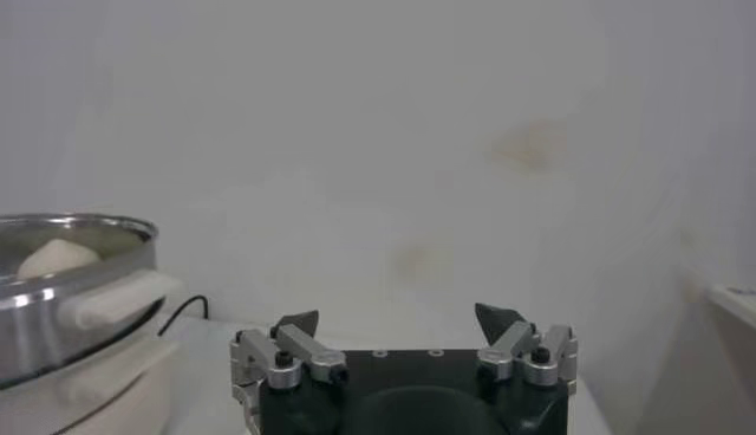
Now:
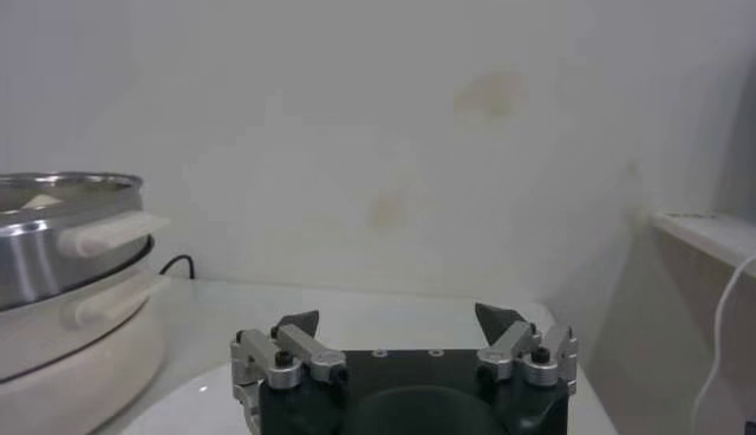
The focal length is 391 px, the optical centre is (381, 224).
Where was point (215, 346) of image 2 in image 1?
[223, 406]
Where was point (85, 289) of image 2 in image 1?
[86, 360]
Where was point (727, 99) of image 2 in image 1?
out of view
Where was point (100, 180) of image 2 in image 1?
[116, 223]
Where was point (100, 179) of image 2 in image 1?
[116, 222]
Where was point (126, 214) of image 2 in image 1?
[138, 274]
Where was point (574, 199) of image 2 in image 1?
[618, 265]
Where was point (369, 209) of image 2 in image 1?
[393, 262]
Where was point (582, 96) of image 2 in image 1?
[632, 157]
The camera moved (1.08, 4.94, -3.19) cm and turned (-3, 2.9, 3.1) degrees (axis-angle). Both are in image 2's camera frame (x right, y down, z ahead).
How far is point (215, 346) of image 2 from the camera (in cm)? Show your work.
Same point in image 1: (223, 406)
Lens distortion: small
With the camera's turn undone = (223, 406) rotated by (3, -2.9, -3.1) degrees = (213, 394)
Parallax in y = 394 - 346 = 48 px
Pixels from centre = 394 - 224 = 170 px
Depth = (focal length * move down - pixels from centre * move ahead) / parallax = (391 * 4.94 - 170 * (-3.19)) / 48 = (1931.54 - (-542.3)) / 48 = 2473.84 / 48 = 51.5 cm
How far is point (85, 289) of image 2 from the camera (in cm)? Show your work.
Same point in image 1: (86, 360)
Lens distortion: small
With the camera's turn undone = (86, 360) rotated by (3, -2.9, -3.1) degrees = (67, 359)
Parallax in y = 359 - 289 = 70 px
Pixels from centre = 359 - 224 = 135 px
Depth = (focal length * move down - pixels from centre * move ahead) / parallax = (391 * 4.94 - 135 * (-3.19)) / 70 = (1931.54 - (-430.65)) / 70 = 2362.19 / 70 = 33.7 cm
